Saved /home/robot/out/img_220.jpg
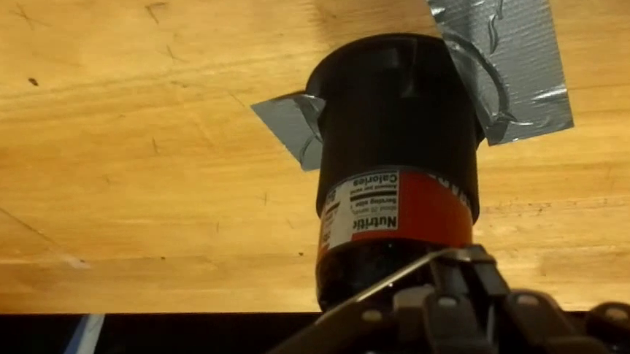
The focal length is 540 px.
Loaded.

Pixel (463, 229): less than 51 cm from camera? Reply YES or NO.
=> YES
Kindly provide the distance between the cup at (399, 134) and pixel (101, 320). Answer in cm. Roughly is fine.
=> 85 cm
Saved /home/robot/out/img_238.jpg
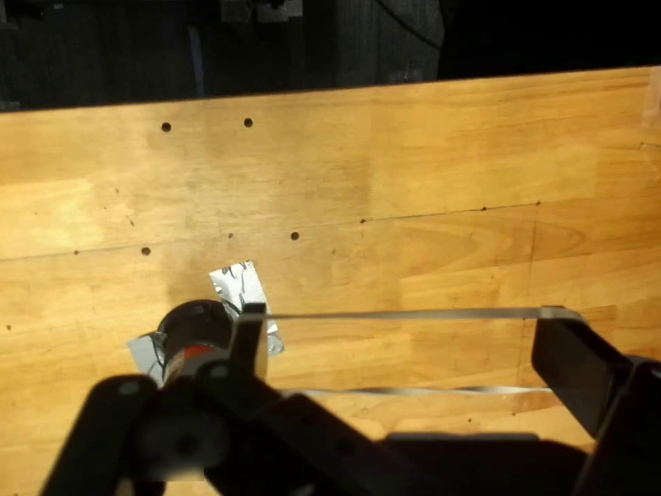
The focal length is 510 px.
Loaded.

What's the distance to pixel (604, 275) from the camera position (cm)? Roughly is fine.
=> 66 cm
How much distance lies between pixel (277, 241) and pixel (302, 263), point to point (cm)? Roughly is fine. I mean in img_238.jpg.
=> 4 cm
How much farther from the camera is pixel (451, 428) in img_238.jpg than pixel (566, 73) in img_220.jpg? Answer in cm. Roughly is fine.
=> 44 cm
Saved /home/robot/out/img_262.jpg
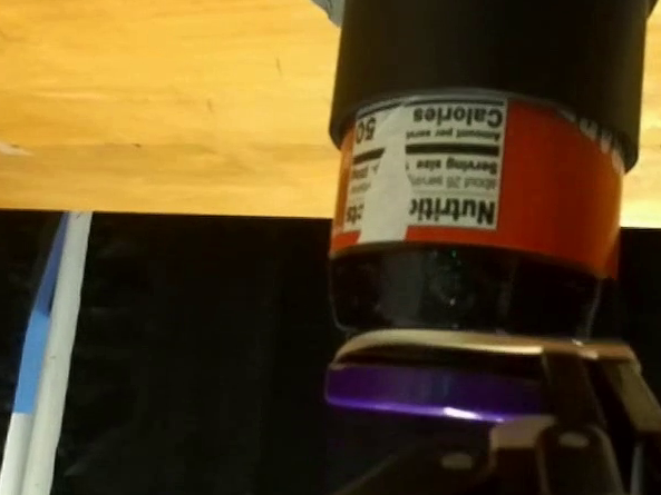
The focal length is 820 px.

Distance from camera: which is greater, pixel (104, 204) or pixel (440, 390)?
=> pixel (104, 204)
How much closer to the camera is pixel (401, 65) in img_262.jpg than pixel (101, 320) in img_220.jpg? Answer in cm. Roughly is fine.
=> 76 cm
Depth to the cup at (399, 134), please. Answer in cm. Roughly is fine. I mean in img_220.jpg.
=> 25 cm
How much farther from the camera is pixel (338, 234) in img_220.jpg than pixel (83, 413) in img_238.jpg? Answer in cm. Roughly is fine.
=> 14 cm
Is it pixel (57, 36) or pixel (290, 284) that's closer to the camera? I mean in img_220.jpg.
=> pixel (57, 36)
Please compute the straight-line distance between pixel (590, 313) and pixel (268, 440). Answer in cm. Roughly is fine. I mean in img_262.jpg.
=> 72 cm
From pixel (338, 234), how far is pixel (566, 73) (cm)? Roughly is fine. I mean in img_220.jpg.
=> 14 cm
